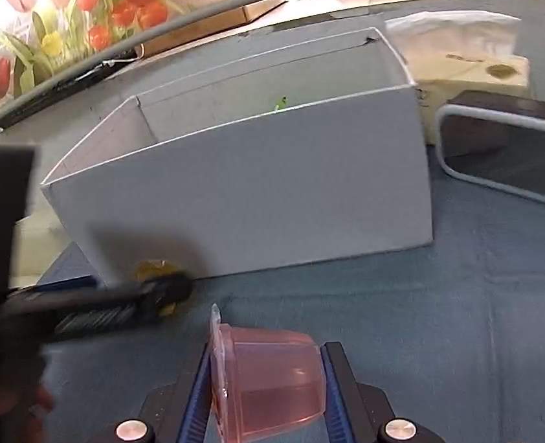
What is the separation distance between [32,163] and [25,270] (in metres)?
1.014

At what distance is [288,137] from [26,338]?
0.585 feet

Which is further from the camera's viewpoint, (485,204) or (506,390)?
(485,204)

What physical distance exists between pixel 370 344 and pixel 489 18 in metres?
0.301

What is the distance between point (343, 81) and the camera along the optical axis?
40.2cm

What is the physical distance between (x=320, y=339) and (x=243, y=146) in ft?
0.418

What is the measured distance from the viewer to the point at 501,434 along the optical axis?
152 millimetres

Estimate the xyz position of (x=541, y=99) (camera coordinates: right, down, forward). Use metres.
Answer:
(0.385, -0.183, 0.459)

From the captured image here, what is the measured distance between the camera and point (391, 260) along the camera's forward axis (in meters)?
0.272

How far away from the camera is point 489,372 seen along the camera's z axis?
18.1 centimetres

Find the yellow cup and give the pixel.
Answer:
(155, 269)

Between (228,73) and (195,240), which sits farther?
(228,73)

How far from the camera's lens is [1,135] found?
817 mm

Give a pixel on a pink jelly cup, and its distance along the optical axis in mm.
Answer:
(269, 391), 108 mm

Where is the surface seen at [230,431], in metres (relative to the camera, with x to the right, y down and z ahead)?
(-0.012, 0.060, 0.102)

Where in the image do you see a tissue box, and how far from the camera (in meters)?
(470,70), 0.317 meters

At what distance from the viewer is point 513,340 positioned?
190 mm

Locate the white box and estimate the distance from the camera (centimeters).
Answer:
(269,193), 26.0 centimeters

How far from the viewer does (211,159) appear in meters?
0.248

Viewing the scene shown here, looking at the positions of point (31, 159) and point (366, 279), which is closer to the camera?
point (31, 159)

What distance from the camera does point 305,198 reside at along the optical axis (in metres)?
0.260
